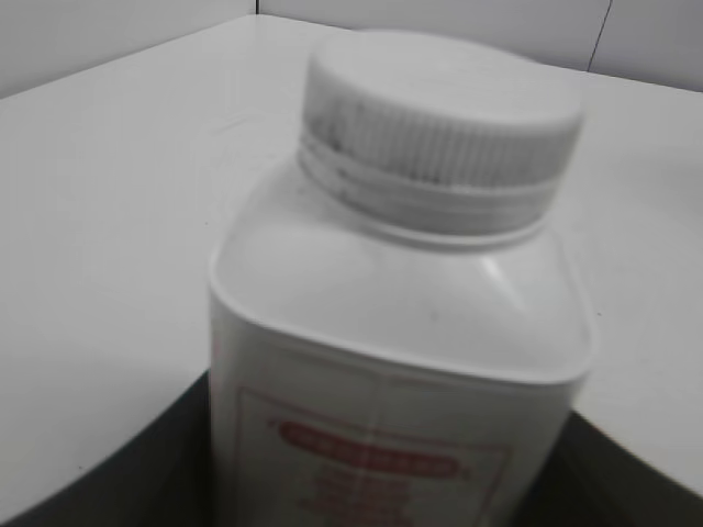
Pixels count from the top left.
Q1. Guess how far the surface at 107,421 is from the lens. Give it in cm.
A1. It's 17.1 centimetres away.

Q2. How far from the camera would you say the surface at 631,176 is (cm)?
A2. It's 37.9 centimetres away.

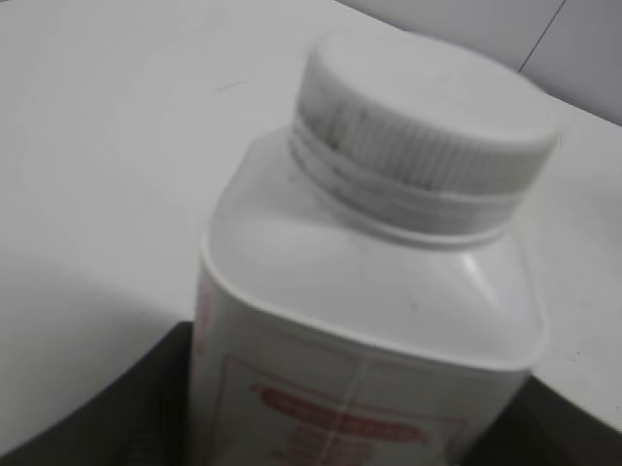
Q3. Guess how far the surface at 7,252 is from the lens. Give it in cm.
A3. It's 17.3 centimetres away.

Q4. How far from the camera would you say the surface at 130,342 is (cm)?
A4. It's 16.3 centimetres away.

